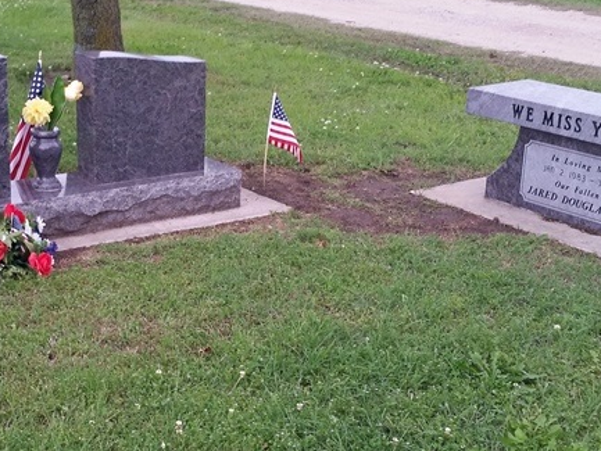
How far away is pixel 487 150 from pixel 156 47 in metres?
4.77

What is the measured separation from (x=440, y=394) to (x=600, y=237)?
9.00 feet

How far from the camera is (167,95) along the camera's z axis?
6.89m

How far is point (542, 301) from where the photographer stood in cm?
571

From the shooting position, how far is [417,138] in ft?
30.1

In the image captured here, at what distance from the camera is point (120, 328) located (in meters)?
5.17

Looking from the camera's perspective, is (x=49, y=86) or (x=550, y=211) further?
(x=49, y=86)

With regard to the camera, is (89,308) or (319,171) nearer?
(89,308)

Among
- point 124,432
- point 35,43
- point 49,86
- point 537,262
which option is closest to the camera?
point 124,432

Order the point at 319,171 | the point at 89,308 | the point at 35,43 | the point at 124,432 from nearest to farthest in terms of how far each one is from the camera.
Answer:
the point at 124,432, the point at 89,308, the point at 319,171, the point at 35,43

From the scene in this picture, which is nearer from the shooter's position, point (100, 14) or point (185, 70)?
point (185, 70)

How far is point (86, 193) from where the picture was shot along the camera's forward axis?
261 inches

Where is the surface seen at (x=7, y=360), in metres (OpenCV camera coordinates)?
(-1.27, 0.59, 4.75)

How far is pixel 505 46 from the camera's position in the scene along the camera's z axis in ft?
44.4

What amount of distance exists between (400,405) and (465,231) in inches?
103

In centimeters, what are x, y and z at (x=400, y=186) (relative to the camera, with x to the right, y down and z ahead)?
(69, -27, 790)

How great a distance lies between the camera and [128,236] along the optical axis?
21.7ft

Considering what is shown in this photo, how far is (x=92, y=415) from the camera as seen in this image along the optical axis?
4.29m

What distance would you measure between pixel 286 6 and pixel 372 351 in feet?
40.3

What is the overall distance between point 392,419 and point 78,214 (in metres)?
2.82

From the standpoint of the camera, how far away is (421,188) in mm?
7886

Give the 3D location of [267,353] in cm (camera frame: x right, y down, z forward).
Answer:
(-15, 56, 492)

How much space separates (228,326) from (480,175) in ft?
11.8
